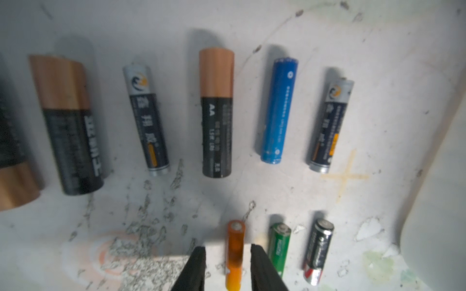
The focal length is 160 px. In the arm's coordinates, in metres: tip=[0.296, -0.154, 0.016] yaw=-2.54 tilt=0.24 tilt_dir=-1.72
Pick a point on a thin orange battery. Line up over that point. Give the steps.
Thin orange battery: pixel (235, 256)
Spot straight below the gripper: (229, 244)
Gap right in the image ~ 0.003 m
Gap up in the image ~ -0.004 m
Image right, in the arm's axes = (cos(yaw), sin(yaw)) = (cos(-2.54), sin(-2.54)) = (-0.824, -0.566)
Image up, in the arm's axes = (-sin(yaw), cos(yaw)) = (0.566, -0.824)
Move = gap right * image right + gap up * image up = 0.003 * (-0.824, -0.566) + (-0.004) * (0.566, -0.824) = (-0.005, 0.002) m
New position = tip + move = (0.296, -0.154) + (-0.005, 0.002) = (0.291, -0.152) m
Length of the move = sqrt((-0.005)**2 + 0.002**2) = 0.005 m
Lined up before the move (within 0.02 m)? 0.005 < 0.02, so yes
